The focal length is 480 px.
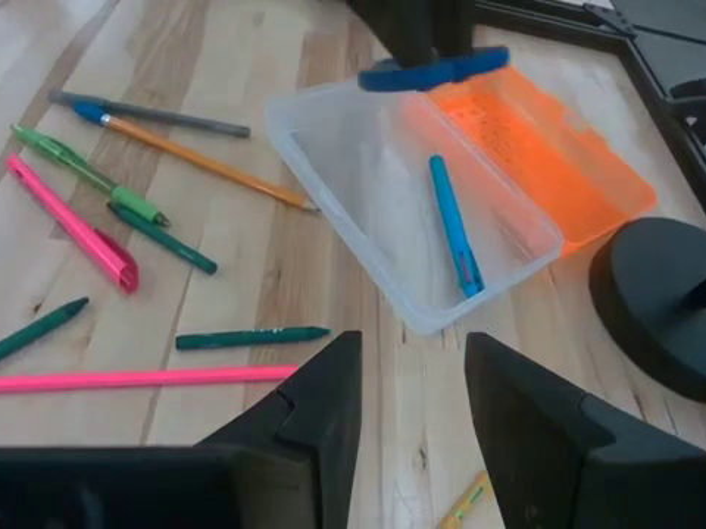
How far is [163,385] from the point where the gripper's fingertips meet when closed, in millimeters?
197

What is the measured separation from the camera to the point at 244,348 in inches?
11.11

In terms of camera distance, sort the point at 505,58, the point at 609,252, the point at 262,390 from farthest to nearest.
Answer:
the point at 609,252 > the point at 262,390 > the point at 505,58

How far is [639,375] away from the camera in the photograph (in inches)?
12.71

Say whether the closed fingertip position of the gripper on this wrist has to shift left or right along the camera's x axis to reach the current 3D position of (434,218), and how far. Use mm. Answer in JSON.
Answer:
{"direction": "right", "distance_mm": 49}

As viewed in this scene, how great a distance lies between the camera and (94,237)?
29.7 cm

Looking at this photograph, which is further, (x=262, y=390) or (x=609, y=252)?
(x=609, y=252)

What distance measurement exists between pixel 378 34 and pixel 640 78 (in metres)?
0.488

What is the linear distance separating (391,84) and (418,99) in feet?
0.601

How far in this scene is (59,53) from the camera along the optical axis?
0.406 m

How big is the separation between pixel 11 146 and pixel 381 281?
27.4 cm

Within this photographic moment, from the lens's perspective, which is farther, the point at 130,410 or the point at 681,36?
the point at 681,36

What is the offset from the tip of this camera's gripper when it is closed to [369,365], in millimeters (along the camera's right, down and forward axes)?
(-4, 42, 183)

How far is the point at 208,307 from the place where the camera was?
29.4 centimetres

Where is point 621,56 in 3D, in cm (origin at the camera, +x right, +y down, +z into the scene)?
(34.7, -26.9, 60.4)

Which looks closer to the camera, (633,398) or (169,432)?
(169,432)

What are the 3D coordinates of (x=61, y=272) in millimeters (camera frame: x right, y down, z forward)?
(-173, 5, 290)

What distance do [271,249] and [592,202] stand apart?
0.935 feet

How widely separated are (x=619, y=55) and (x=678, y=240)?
1.161 ft

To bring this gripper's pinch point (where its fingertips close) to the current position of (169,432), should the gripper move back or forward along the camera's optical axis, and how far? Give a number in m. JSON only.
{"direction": "forward", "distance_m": 0.139}

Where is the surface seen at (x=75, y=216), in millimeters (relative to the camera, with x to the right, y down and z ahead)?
(-173, -30, 304)

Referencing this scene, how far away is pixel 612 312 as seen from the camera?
33.5 cm

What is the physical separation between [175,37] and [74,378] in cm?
33.7

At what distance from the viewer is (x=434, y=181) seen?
37.8 cm

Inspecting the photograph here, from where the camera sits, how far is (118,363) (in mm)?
264

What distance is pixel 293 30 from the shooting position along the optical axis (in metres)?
0.498

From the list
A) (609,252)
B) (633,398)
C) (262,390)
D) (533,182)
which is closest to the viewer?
(262,390)
